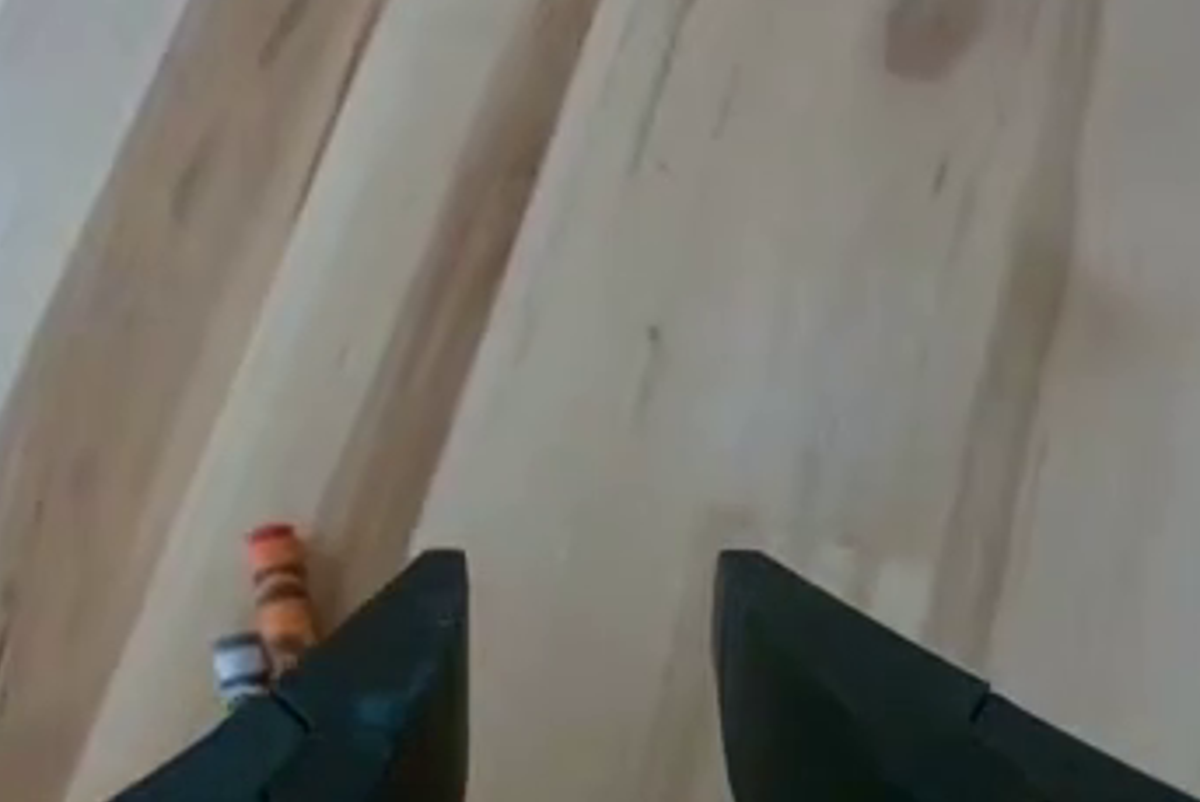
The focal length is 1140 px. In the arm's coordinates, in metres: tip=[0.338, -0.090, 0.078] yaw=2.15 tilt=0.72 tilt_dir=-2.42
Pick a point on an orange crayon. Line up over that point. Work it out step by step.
Orange crayon: pixel (278, 586)
Spot straight below the gripper: (628, 708)
Error right in the picture ≈ -0.061 m
Error up in the picture ≈ 0.021 m
Picture right, in the arm's axes = (cos(yaw), sin(yaw)) = (cos(2.15), sin(2.15)) = (-0.547, 0.837)
Picture up, in the arm's axes = (-sin(yaw), cos(yaw)) = (-0.837, -0.547)
Move = error right * picture right + error up * picture up = -0.061 * (-0.547, 0.837) + 0.021 * (-0.837, -0.547) = (0.016, -0.063) m
Goal = tip + move = (0.338, -0.090) + (0.016, -0.063) = (0.354, -0.153) m
Length of the move = sqrt(0.016^2 + (-0.063)^2) = 0.065 m
Lined up already (within 0.02 m)? 0.065 >= 0.02, so no
